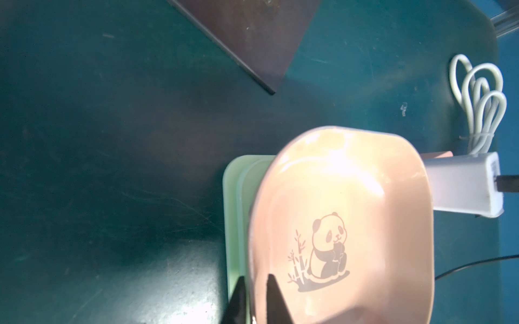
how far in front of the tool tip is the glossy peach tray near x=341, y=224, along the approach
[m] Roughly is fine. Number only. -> 0.05
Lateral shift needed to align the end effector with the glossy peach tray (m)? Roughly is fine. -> 0.07 right
